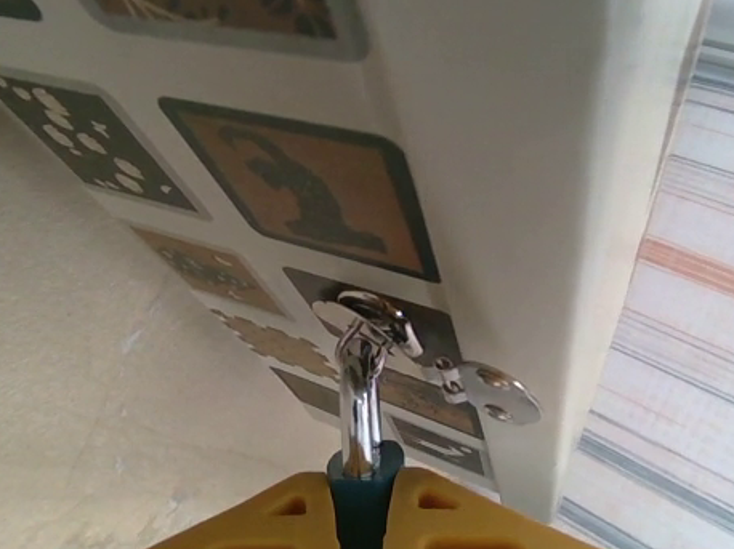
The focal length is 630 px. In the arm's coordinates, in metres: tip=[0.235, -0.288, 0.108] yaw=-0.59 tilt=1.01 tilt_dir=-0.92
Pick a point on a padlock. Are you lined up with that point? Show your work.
Padlock: pixel (367, 474)
Going straight down, the gripper lands at: (3, 274)
Error right in the image ≈ -0.001 m
Error up in the image ≈ 0.011 m, after correcting for the viewing angle (in raw pixels, the point is below the landing spot)
Image right, in the arm's axes = (cos(yaw), sin(yaw)) = (cos(-0.59), sin(-0.59)) = (0.831, -0.556)
Image up, in the arm's axes = (-sin(yaw), cos(yaw)) = (0.556, 0.831)
Move = error right × image right + error up × image up = -0.001 × (0.831, -0.556) + 0.011 × (0.556, 0.831) = (0.005, 0.010) m
Goal = tip + move = (0.235, -0.288) + (0.005, 0.010) = (0.240, -0.278) m
Distance to move = √(0.005² + 0.010²) = 0.011 m
Lined up (within 0.02 m)? 0.011 < 0.02, so yes
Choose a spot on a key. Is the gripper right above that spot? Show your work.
Key: pixel (497, 392)
Going straight down, the gripper lands at: (3, 274)
Error right in the image ≈ 0.022 m
Error up in the image ≈ 0.010 m, after correcting for the viewing angle (in raw pixels, the point is below the landing spot)
Image right, in the arm's axes = (cos(yaw), sin(yaw)) = (cos(-0.59), sin(-0.59)) = (0.831, -0.556)
Image up, in the arm's axes = (-sin(yaw), cos(yaw)) = (0.556, 0.831)
Move = error right × image right + error up × image up = 0.022 × (0.831, -0.556) + 0.010 × (0.556, 0.831) = (0.024, -0.004) m
Goal = tip + move = (0.235, -0.288) + (0.024, -0.004) = (0.259, -0.292) m
Distance to move = √(0.024² + (-0.004)²) = 0.024 m
Lined up (within 0.02 m)? 0.024 ≥ 0.02, so no
